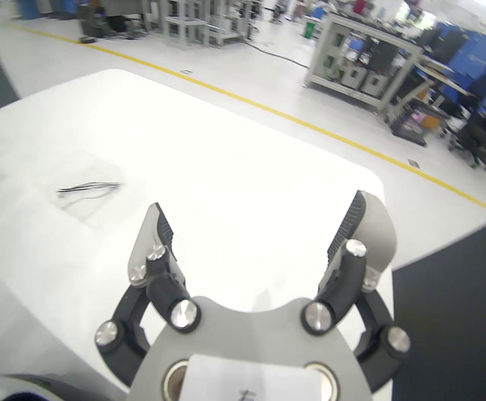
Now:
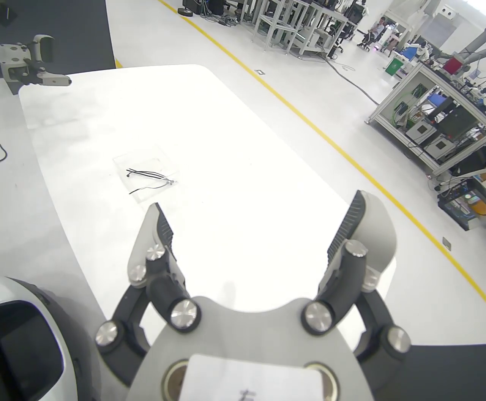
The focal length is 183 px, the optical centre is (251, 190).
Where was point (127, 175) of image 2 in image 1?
[58, 194]
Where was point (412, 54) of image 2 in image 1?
[321, 13]
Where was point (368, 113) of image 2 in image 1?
[303, 77]
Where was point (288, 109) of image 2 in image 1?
[228, 97]
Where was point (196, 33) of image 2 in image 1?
[108, 56]
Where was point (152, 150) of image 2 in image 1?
[84, 161]
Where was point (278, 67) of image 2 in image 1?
[203, 62]
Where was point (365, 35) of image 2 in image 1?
[273, 10]
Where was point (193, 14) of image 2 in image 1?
[96, 39]
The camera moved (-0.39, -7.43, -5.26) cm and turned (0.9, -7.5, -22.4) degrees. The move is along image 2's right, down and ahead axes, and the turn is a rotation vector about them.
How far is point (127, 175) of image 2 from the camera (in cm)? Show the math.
Match in image 1: (58, 194)
Lens distortion: too large to triangulate
Depth: about 38.3 cm
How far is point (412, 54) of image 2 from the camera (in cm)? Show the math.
Match in image 1: (321, 13)
Lens distortion: too large to triangulate
Depth: about 438.5 cm
